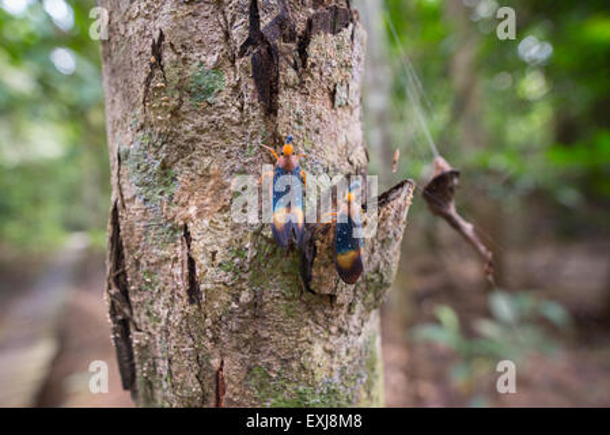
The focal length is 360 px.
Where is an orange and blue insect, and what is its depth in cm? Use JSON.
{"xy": [287, 197], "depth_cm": 14.0}
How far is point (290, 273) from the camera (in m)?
0.142
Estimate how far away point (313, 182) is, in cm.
15.0
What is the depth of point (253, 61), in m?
0.138
